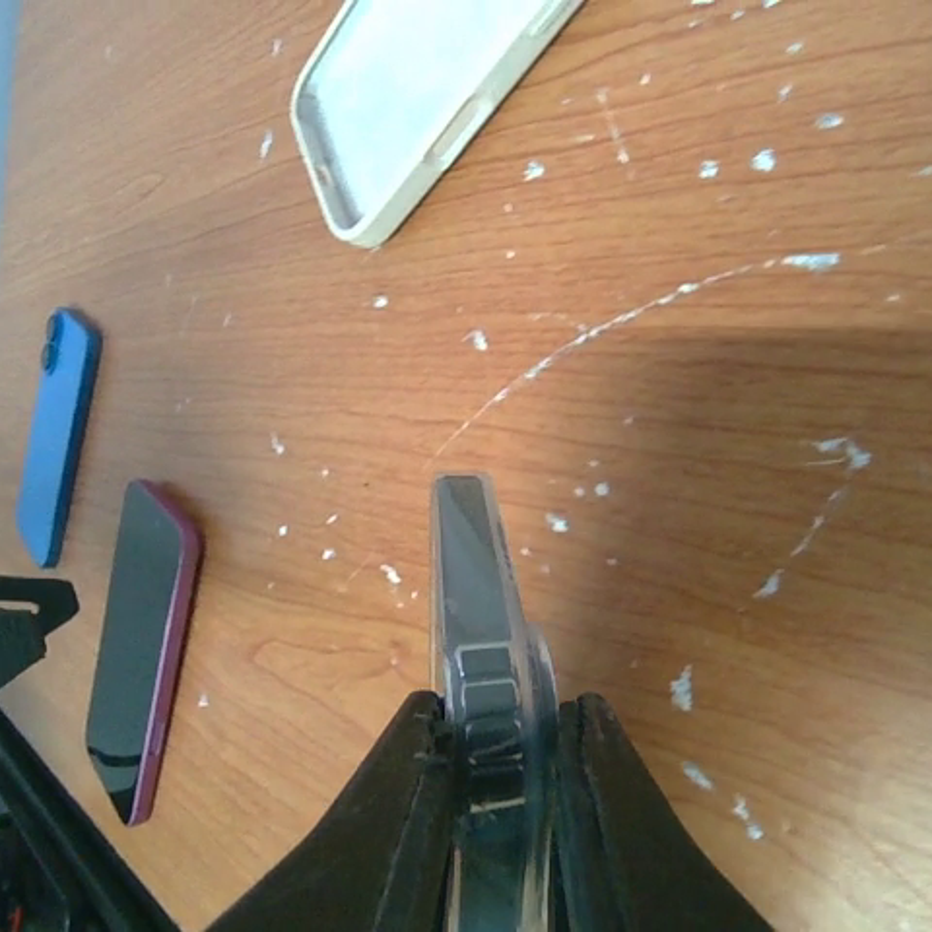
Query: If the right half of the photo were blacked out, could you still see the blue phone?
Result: Yes.
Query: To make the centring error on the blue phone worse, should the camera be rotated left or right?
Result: Right.
